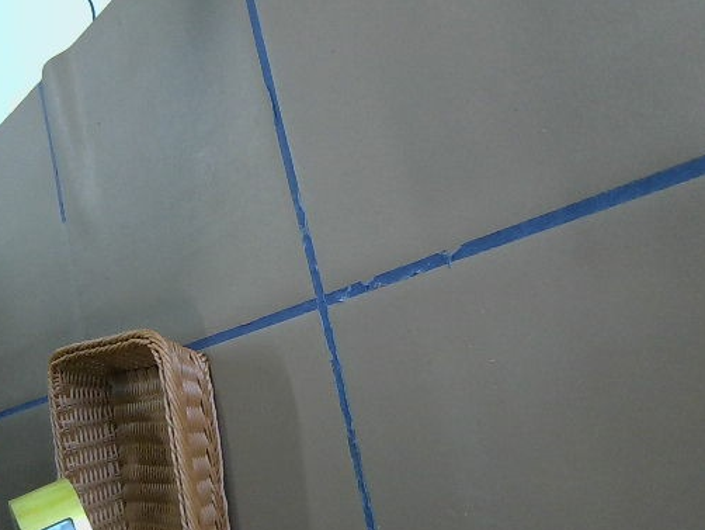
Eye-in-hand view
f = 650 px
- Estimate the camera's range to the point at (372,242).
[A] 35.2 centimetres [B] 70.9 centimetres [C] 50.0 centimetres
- C
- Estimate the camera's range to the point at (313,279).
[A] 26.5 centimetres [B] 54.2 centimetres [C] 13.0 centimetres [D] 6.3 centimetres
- B
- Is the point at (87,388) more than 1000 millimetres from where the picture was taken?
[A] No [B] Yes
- A
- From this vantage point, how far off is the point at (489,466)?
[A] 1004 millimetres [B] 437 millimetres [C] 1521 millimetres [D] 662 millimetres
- B
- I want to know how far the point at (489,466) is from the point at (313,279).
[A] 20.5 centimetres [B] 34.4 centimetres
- A
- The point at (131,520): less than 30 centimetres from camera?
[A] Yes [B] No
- B
